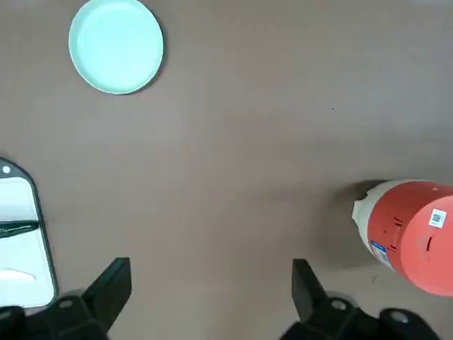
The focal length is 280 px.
Do I correct left or right to get aligned with the cooker @ 410,234?
right
Robot self-check: advance 100 millimetres in gripper direction; still short of the cooker @ 410,234?
Yes
